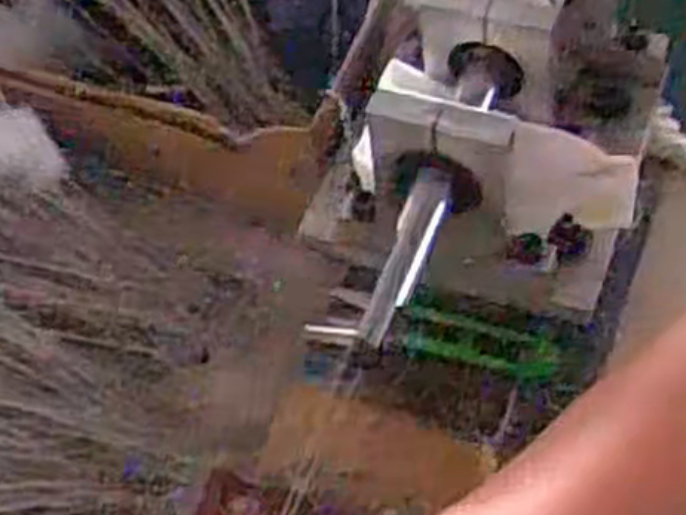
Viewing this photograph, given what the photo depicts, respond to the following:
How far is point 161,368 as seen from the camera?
57.4cm

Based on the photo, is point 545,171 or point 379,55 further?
point 379,55

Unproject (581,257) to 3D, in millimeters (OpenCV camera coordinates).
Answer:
(111, 0, 519)

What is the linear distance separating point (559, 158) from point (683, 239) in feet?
0.46

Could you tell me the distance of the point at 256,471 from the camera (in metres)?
0.50

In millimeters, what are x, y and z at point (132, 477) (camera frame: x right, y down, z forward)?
(-98, 103, 543)

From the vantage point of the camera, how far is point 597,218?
20.86 inches

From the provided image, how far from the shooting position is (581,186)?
525 millimetres

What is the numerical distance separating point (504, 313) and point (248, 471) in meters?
0.14

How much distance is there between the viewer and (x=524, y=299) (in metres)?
0.53

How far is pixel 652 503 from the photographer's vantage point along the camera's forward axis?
0.38 metres

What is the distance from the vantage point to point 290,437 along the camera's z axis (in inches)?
20.16

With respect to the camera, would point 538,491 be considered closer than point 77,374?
Yes

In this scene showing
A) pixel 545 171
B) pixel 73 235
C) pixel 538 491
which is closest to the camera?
pixel 538 491

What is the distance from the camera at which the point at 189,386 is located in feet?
1.89

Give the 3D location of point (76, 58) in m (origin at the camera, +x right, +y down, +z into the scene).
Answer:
(-0.158, -0.119, 0.673)

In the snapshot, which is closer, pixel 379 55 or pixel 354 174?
pixel 354 174

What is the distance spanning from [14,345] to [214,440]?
0.350 ft

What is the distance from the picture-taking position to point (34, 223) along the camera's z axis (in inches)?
22.34

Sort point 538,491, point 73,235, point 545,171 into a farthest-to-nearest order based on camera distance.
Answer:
point 73,235 > point 545,171 > point 538,491

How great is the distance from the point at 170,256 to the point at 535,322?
196mm

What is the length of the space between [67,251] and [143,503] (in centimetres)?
13.0

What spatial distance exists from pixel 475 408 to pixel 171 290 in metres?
0.17
